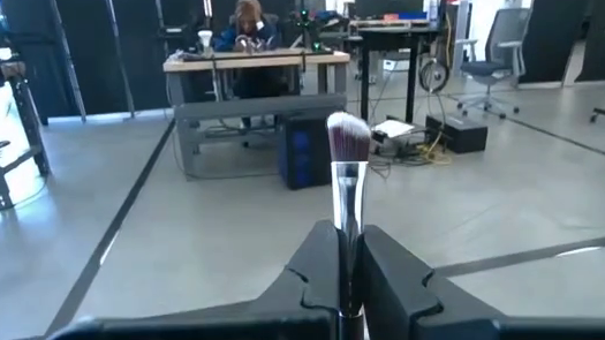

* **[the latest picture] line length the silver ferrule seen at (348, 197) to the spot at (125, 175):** 9.9 ft
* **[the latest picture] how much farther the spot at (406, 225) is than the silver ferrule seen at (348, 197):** 6.1 ft
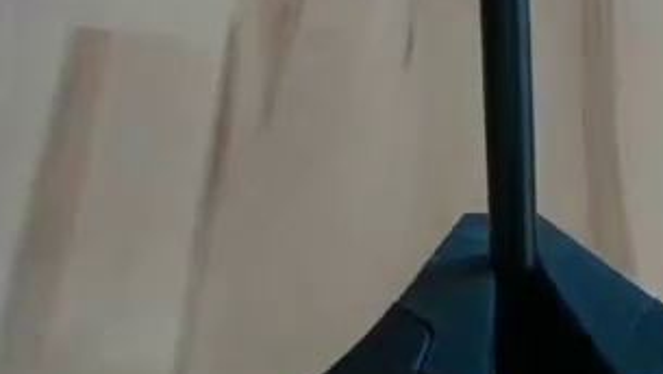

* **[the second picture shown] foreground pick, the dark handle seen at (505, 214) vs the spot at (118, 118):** the dark handle seen at (505, 214)
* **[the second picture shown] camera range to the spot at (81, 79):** 0.7 ft
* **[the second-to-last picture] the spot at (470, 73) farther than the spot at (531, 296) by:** 7.7 ft
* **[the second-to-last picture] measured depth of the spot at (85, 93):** 13.8 ft
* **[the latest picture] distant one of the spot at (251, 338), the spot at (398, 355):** the spot at (251, 338)
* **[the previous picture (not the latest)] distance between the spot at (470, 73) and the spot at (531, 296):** 9.6 ft
